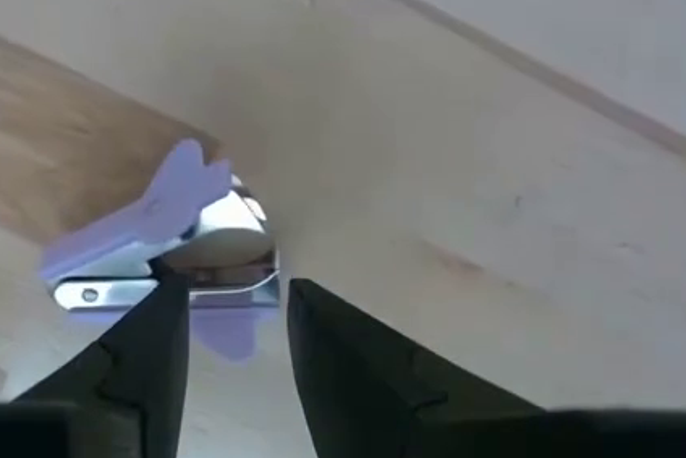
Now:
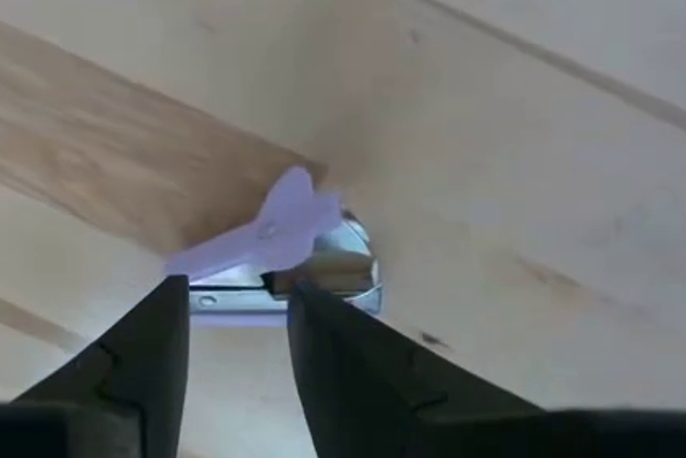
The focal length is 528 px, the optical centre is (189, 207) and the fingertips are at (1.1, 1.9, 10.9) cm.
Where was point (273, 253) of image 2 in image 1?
[160, 235]
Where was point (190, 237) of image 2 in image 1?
[69, 221]
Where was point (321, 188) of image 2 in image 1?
[212, 162]
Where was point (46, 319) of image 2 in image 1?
out of view
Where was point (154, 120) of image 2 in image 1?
[28, 83]
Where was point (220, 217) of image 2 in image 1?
[102, 197]
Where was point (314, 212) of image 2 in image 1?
[204, 186]
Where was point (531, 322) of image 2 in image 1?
[437, 313]
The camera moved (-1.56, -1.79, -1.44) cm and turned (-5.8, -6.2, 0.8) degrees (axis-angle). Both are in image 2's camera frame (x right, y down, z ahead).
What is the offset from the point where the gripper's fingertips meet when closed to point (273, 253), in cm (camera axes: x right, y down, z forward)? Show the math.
Match in image 1: (160, 235)
Lens distortion: small
With the camera's turn undone = (160, 235) rotated by (5.8, 6.2, -0.8) degrees = (217, 181)
Shift in y = 181 - 253 = -72 px
Pixels from centre = 181 - 207 = -26 px
Depth = (focal length * move down - pixels from centre * move ahead) / shift = (528 * (-1.79) - (-26) * (-1.44)) / (-72) = (-945.12 - 37.44) / (-72) = -982.56 / (-72) = 13.6 cm
Right of the camera = (x - centre x) * depth / focal length = (273 - 189) * 13.6 / 528 = 2.2 cm
Down from the camera = (y - centre y) * depth / focal length = (253 - 207) * 13.6 / 528 = 1.2 cm
Offset = (right, down, depth) - fingertips = (2.2, 1.2, 13.6) - (1.1, 1.9, 10.9) = (1.1, -0.7, 2.7) cm
Is that point where the fingertips would close? no
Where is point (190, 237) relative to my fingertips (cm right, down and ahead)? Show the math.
Match in image 1: (69, 221)
Lens distortion: small
With the camera's turn undone = (69, 221) rotated by (5.8, 6.2, -0.8) degrees = (128, 169)
Shift in y = 169 - 237 = -68 px
Pixels from centre = 169 - 207 = -38 px
Depth = (focal length * move down - pixels from centre * move ahead) / shift = (528 * (-1.79) - (-38) * (-1.44)) / (-68) = (-945.12 - 54.72) / (-68) = -999.84 / (-68) = 14.7 cm
Right of the camera = (x - centre x) * depth / focal length = (190 - 189) * 14.7 / 528 = 0.0 cm
Down from the camera = (y - centre y) * depth / focal length = (237 - 207) * 14.7 / 528 = 0.8 cm
Offset = (right, down, depth) - fingertips = (0.0, 0.8, 14.7) - (1.1, 1.9, 10.9) = (-1.1, -1.1, 3.8) cm
Is that point where the fingertips would close? no
